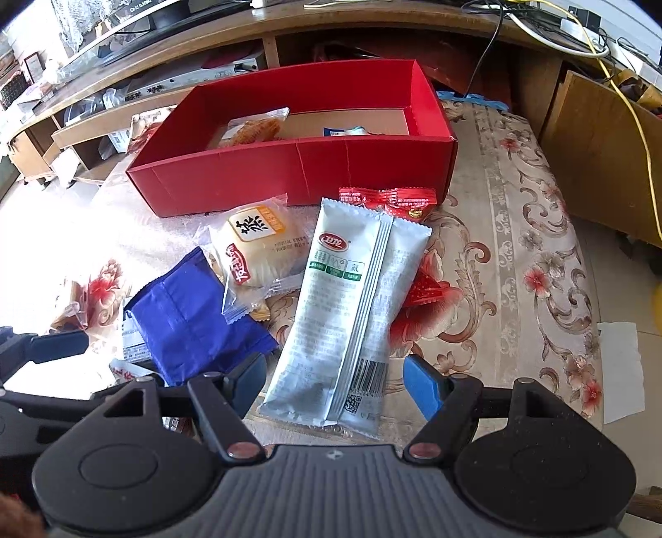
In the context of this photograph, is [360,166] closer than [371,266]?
No

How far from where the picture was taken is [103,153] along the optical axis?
2.123 ft

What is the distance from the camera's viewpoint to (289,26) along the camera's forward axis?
0.902 feet

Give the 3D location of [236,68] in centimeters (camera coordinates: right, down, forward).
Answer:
(-14.5, -32.7, 35.7)

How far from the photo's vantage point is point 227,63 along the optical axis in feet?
1.17

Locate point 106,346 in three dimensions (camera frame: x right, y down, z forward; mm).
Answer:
(-198, 51, 213)

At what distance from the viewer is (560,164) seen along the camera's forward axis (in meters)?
0.33

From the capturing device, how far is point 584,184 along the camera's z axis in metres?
0.33

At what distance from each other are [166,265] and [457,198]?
266mm

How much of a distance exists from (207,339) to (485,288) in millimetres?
195

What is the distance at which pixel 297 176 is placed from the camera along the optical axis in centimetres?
23.4

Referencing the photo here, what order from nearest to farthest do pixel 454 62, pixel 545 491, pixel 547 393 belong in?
pixel 545 491, pixel 547 393, pixel 454 62

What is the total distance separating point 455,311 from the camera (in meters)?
0.20

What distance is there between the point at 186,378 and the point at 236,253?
8.6 centimetres

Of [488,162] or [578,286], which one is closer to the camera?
[578,286]

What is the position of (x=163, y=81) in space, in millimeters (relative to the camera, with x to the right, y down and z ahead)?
(-299, -364, 392)

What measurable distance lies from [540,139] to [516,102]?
3.23 inches

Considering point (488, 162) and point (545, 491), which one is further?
point (488, 162)

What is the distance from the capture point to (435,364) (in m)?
0.19

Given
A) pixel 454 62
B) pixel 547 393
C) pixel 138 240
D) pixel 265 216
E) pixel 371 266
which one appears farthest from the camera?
pixel 454 62

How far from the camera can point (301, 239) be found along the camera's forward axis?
0.647 feet

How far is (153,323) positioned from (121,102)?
538 millimetres

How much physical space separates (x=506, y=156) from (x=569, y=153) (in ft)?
0.53
